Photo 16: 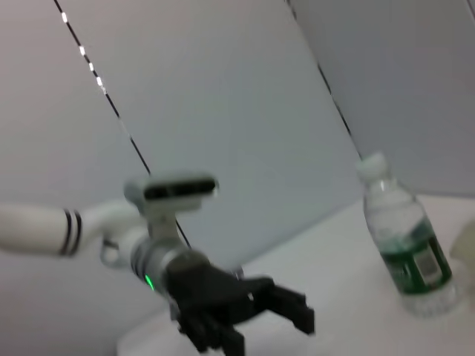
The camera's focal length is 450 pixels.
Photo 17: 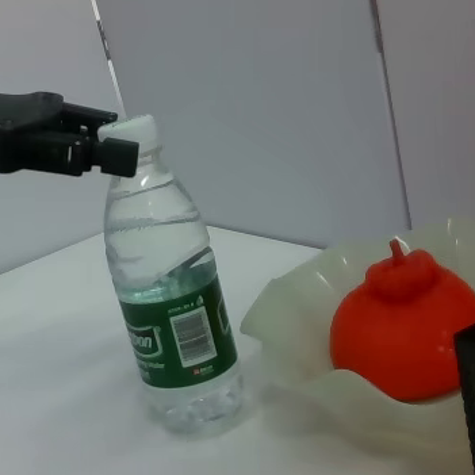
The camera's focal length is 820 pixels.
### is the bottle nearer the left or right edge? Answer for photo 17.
Left

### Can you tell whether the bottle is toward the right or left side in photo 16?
Right

